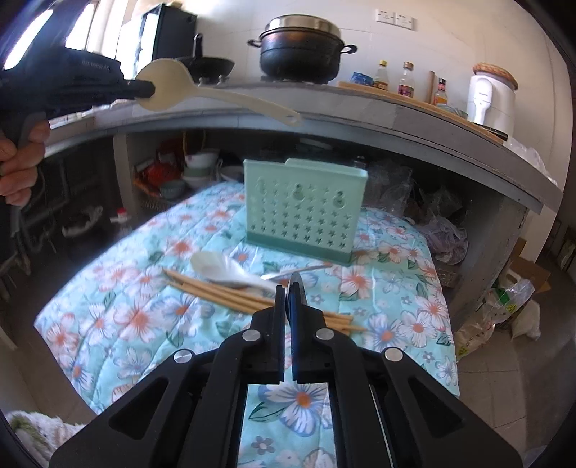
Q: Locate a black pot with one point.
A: [301, 50]
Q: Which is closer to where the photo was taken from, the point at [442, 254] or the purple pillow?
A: not visible
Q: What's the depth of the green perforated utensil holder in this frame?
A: approx. 12.8 in
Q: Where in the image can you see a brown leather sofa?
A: brown leather sofa not visible
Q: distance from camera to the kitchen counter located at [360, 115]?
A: approx. 14.9 in
